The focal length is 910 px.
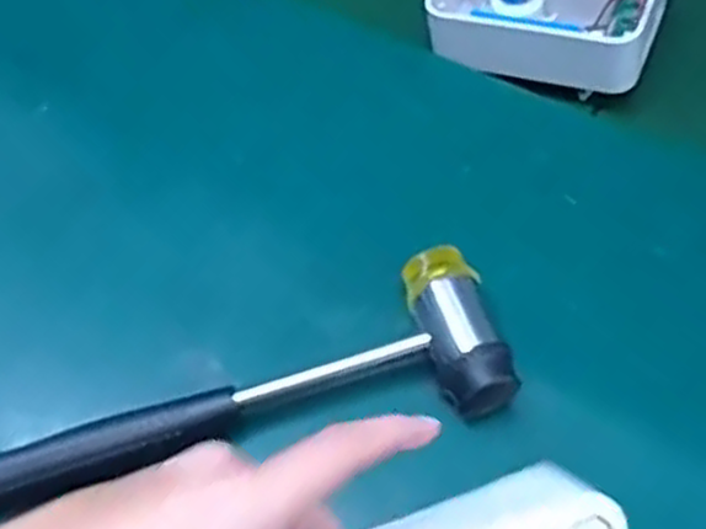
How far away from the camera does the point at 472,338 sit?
15.97 inches

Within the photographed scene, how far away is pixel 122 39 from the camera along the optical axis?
1.897ft

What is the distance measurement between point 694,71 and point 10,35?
0.425 metres

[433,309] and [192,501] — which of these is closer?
[192,501]

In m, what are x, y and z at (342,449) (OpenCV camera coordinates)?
(-0.003, 0.058, 0.283)

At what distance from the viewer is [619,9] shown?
52.0cm

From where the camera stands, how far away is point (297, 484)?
273 mm

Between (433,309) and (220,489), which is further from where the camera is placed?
(433,309)

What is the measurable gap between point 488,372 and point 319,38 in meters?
0.271

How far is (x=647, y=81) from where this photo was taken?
543mm

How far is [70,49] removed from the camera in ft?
1.898

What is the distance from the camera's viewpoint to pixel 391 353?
0.419 metres

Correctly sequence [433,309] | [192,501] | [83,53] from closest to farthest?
[192,501] → [433,309] → [83,53]

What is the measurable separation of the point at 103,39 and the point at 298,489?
0.395 meters

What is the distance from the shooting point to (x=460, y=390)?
39.9 centimetres

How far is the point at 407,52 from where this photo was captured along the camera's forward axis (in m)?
0.557

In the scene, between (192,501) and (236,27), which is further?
(236,27)

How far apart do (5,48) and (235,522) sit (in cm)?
42.1

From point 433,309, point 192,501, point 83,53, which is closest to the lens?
point 192,501

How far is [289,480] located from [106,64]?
0.375 m

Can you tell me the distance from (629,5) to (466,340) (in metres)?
0.243

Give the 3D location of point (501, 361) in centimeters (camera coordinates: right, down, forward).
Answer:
(6.6, 4.3, 40.3)

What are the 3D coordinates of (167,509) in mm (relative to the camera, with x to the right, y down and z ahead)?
(-53, 71, 267)
